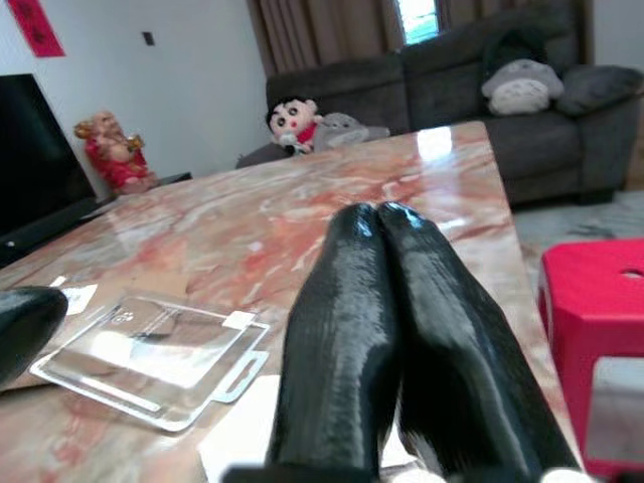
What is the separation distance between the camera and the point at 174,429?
27.0 cm

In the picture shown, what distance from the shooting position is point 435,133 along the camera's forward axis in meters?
0.825

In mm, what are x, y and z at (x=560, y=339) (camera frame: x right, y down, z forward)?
(426, 178, 710)

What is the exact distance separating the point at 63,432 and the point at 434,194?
0.450 m

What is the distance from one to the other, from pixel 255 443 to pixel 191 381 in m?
0.106

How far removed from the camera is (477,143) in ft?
2.236

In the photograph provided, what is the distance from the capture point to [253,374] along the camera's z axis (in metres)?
0.299

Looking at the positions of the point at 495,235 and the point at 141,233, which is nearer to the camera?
the point at 495,235

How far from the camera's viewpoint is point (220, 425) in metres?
0.243

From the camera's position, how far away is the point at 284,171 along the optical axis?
872 mm

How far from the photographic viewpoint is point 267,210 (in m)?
0.653

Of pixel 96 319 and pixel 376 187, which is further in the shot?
pixel 376 187

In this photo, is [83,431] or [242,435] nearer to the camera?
[242,435]

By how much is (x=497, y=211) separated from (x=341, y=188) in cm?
27.2

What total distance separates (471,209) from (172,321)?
337 millimetres

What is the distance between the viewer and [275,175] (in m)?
0.867

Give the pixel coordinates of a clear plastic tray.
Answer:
(151, 357)

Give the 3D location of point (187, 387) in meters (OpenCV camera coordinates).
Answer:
(-0.098, 0.112, 0.304)
